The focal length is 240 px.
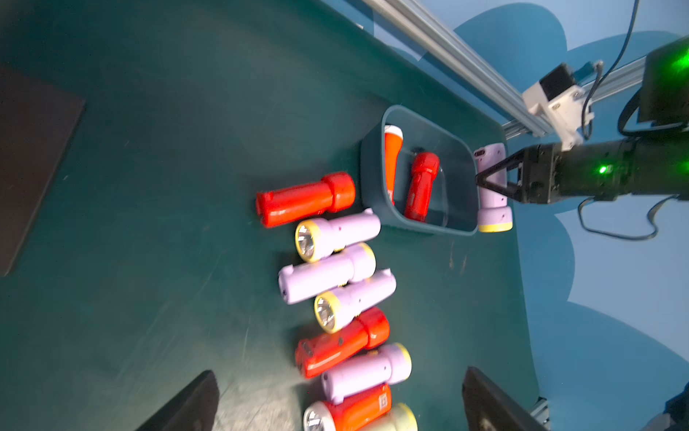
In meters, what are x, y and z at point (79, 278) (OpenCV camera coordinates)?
(-0.216, 0.048, 0.192)

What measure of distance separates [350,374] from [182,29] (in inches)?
15.96

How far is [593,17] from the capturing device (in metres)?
0.517

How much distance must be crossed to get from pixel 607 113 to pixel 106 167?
3.247ft

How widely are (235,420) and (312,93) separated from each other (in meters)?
0.379

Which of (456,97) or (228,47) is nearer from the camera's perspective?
(228,47)

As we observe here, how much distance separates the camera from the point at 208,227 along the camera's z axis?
25.2 cm

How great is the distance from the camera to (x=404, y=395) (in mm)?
367

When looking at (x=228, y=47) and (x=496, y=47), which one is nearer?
(x=228, y=47)

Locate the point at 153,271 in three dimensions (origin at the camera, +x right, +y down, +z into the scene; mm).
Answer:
(-177, 48, 220)

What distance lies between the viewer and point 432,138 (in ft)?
1.527

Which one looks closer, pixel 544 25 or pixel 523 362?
pixel 544 25

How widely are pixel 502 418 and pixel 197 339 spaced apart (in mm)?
256

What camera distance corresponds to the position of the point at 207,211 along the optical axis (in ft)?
0.832

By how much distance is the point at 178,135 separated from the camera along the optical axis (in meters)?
0.248

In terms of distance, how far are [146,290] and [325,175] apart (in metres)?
0.215

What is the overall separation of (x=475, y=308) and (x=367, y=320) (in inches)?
12.71

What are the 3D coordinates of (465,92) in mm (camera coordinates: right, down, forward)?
(296, -278, 616)

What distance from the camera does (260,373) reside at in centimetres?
25.6

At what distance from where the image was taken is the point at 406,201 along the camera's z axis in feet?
1.393

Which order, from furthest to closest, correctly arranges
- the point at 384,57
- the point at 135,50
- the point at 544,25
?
the point at 544,25
the point at 384,57
the point at 135,50

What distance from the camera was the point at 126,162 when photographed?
22.1cm

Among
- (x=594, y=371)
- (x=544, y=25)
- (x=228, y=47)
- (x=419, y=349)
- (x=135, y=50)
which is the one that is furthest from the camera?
(x=594, y=371)
